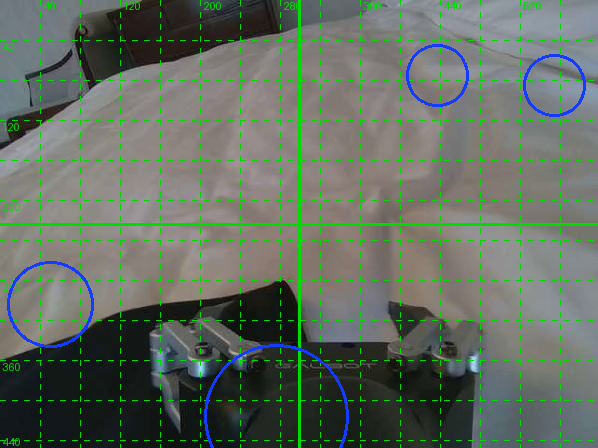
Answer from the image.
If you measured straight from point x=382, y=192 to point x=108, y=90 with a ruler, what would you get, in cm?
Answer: 108.4 centimeters
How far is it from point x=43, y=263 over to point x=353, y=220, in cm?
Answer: 31.5 centimeters
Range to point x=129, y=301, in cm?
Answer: 28.0 centimeters
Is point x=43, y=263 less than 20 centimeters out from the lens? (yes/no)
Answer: No
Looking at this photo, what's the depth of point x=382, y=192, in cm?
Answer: 29.8 centimeters
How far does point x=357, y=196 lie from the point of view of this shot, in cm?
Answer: 32.1 centimeters
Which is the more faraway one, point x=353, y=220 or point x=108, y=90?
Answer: Point x=108, y=90
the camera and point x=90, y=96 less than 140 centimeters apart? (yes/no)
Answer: Yes
